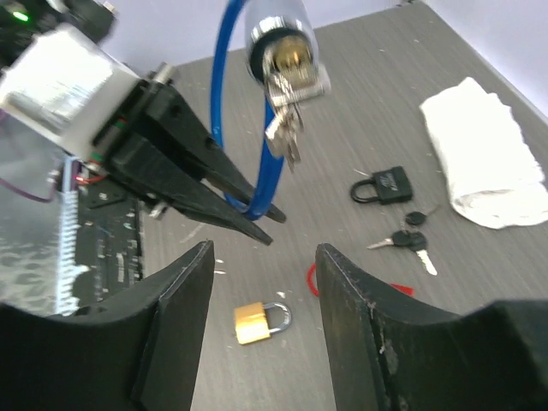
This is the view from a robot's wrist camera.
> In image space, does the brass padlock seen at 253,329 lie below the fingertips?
yes
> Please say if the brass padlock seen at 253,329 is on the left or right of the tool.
left
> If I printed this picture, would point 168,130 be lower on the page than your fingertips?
no
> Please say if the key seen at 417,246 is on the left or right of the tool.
right
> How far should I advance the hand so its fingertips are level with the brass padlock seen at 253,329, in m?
0.077 m
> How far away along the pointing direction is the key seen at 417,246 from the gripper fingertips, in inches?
7.1 in
